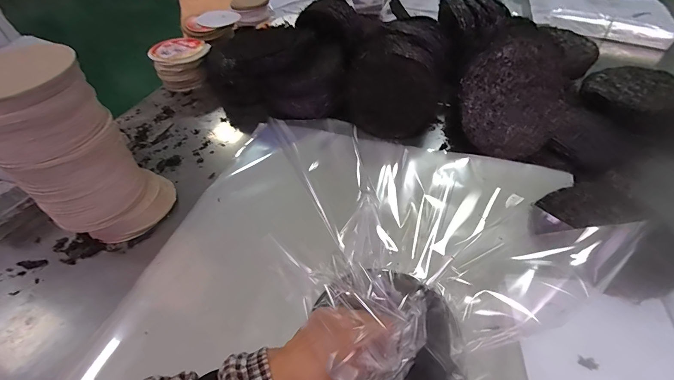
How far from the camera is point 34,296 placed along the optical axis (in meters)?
0.554

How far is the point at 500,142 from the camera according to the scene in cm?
68.8

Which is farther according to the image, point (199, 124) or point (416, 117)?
point (199, 124)

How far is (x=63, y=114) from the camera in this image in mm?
436

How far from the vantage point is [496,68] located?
0.674 meters

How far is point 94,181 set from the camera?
0.515 metres

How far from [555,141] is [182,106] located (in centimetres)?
94.0

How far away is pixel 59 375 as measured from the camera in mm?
477

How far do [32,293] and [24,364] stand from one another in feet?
0.401

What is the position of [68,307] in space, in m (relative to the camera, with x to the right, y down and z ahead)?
(-0.459, 0.202, 0.550)

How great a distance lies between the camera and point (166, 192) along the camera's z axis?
65.0 centimetres

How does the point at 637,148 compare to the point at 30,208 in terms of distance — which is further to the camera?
the point at 637,148

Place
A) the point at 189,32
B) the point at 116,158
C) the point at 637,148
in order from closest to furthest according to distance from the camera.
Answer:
1. the point at 116,158
2. the point at 637,148
3. the point at 189,32

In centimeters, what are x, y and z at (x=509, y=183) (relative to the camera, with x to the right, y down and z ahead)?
(34.8, -1.3, 64.7)

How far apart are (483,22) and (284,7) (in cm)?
84.2

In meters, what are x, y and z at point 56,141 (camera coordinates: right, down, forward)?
(-0.387, -0.067, 0.444)

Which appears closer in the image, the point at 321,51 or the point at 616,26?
the point at 321,51

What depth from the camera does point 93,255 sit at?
0.605m

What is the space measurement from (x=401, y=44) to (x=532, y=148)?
1.182 feet

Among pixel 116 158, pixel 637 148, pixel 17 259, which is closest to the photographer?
pixel 116 158

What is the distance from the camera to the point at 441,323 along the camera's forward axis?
390 mm

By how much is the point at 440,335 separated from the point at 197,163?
2.075 ft

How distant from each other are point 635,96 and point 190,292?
102.9 cm
